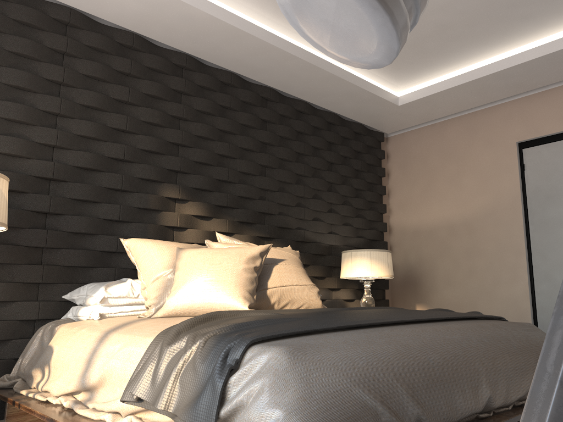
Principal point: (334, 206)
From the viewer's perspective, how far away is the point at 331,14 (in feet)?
0.70

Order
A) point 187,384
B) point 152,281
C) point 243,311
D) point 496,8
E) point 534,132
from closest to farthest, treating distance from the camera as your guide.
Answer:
point 187,384 → point 243,311 → point 152,281 → point 496,8 → point 534,132

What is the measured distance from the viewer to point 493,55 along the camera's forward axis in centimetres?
403

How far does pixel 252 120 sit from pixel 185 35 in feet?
2.76

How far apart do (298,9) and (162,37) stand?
353cm

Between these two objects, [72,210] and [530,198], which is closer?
[72,210]

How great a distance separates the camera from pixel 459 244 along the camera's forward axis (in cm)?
466

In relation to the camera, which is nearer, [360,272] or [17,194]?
[17,194]

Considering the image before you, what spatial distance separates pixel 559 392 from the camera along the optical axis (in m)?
0.19

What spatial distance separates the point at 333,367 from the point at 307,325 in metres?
0.31

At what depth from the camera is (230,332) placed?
1.56 metres

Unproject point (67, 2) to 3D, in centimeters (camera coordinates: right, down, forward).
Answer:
(-164, -125, 297)

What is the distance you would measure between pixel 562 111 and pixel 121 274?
369 cm

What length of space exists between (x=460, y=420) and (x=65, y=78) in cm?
285

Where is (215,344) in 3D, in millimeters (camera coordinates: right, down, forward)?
(-364, 424, 1478)

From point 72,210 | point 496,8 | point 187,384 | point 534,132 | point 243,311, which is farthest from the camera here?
point 534,132

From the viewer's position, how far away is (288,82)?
13.4ft

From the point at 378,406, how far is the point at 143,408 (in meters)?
0.82

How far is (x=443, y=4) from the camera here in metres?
3.32

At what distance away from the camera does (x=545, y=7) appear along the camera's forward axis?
3367 mm

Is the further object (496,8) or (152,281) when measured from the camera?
(496,8)

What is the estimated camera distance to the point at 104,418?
172cm

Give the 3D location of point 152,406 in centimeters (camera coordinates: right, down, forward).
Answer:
(-58, 64, 155)
